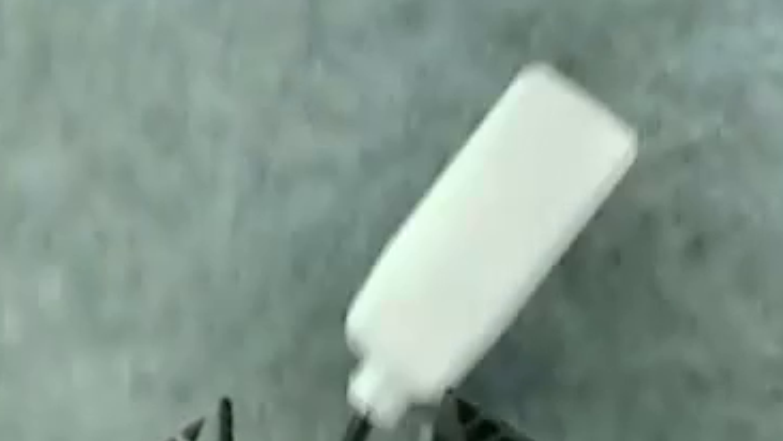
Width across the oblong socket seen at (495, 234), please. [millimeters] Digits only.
21
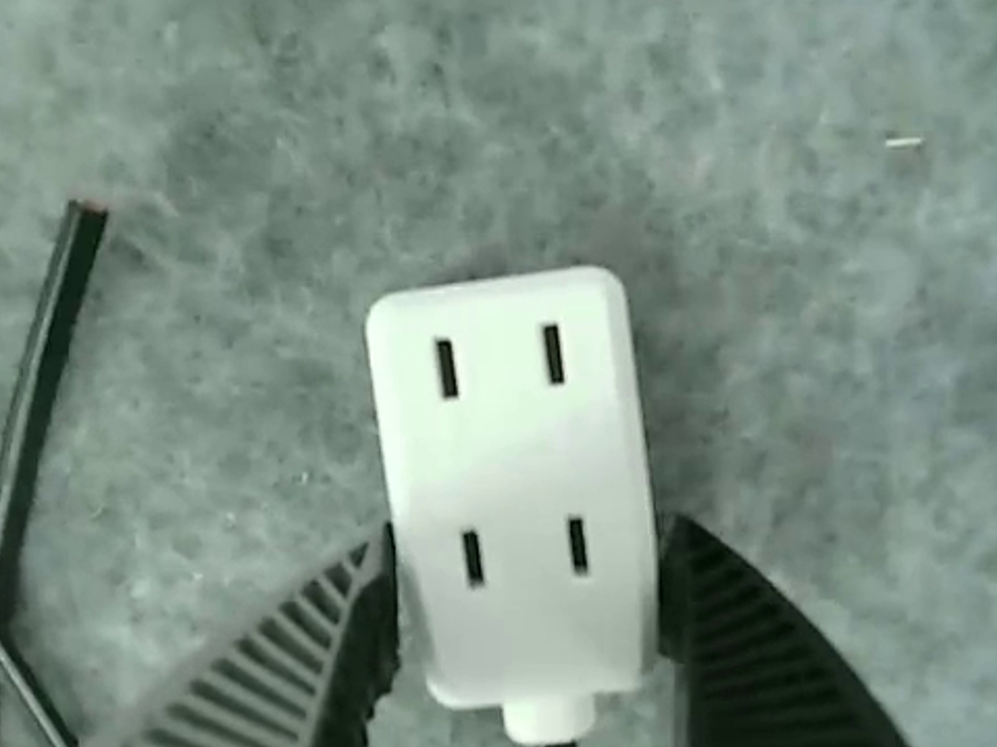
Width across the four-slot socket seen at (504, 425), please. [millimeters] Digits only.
29
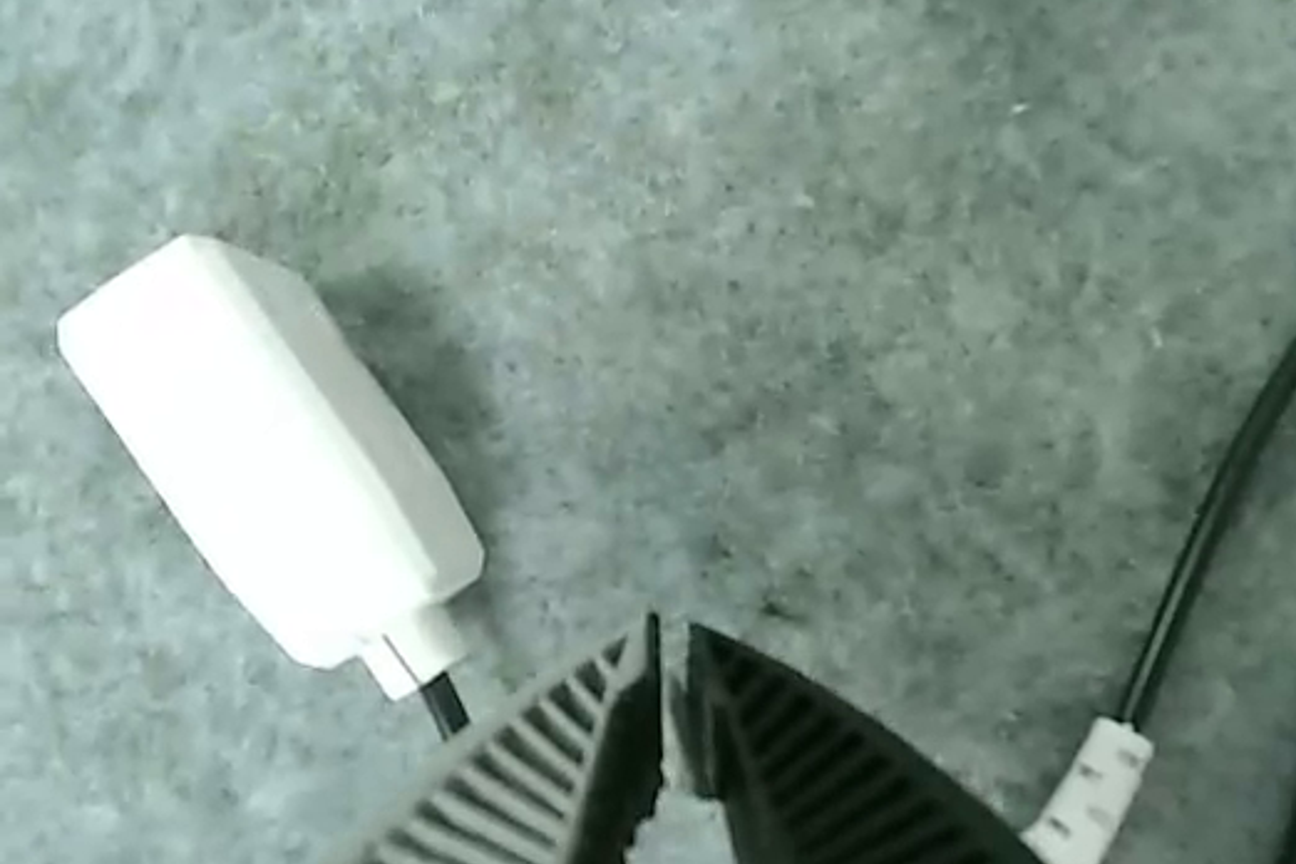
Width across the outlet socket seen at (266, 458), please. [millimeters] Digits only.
29
